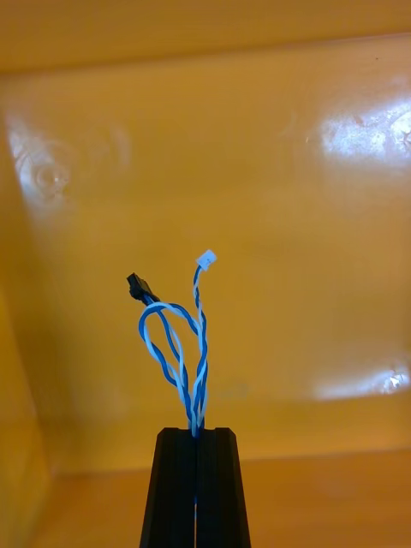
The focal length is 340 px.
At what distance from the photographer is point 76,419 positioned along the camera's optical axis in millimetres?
242

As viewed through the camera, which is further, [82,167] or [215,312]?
[215,312]

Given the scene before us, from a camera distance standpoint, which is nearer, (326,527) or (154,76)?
(154,76)

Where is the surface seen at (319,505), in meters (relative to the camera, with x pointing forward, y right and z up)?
(0.216, 0.079, -0.150)

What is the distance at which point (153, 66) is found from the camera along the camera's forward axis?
0.586 ft

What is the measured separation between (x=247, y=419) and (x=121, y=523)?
10.6 centimetres

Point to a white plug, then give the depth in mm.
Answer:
[207, 257], 207 mm

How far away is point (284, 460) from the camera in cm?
25.0

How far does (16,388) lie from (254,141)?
219mm

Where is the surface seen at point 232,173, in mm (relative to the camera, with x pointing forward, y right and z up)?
(195, 20, 58)

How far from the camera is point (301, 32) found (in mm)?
170

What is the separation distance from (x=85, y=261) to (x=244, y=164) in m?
0.112

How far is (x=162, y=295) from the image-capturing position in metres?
0.215

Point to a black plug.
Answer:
(138,286)

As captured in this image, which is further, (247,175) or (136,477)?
(136,477)

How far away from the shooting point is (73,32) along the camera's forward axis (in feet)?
0.534

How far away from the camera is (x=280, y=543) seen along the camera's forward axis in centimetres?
19.8

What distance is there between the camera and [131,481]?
0.244m

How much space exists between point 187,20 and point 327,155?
10.1 cm
